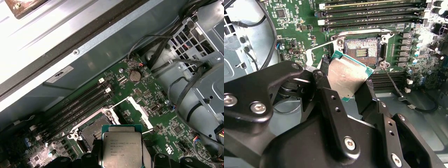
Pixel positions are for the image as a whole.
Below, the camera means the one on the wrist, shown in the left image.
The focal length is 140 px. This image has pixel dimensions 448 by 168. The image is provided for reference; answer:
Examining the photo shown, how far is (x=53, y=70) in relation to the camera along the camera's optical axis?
0.111 metres

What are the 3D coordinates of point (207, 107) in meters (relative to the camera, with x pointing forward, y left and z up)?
(0.174, -0.121, -0.028)

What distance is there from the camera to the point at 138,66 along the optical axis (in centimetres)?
25.8

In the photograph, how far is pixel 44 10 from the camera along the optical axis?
291 millimetres

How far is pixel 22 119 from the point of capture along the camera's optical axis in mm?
226

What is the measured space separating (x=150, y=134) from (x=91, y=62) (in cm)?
16.7

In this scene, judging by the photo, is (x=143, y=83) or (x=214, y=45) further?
(x=143, y=83)

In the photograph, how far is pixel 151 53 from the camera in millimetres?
273

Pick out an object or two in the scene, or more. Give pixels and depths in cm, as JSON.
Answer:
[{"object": "cpu cover", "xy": [141, 111], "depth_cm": 21.1}]

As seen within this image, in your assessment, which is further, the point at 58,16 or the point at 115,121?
the point at 58,16

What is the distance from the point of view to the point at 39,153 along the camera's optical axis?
252 millimetres

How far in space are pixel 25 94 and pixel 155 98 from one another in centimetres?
20.6

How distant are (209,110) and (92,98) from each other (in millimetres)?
178

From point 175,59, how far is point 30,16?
1.023 feet

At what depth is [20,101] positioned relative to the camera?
15.5 cm

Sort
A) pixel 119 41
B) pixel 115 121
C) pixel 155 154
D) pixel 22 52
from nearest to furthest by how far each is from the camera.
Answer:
pixel 155 154
pixel 119 41
pixel 115 121
pixel 22 52

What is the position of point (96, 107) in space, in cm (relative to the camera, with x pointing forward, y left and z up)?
(25.3, 2.8, -3.9)

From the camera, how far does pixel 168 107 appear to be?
9.85 inches
